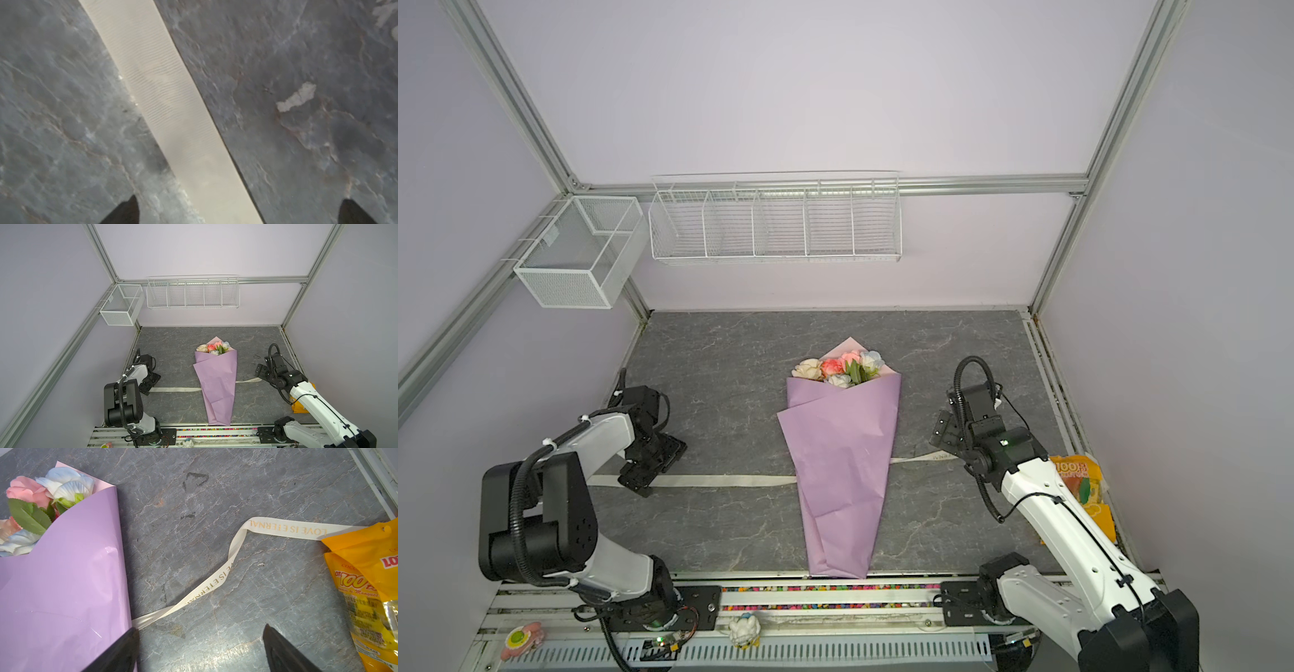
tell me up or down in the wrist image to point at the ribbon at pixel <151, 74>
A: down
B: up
B
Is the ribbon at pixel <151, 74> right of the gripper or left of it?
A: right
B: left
B
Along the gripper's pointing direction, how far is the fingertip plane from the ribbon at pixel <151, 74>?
1.1 inches
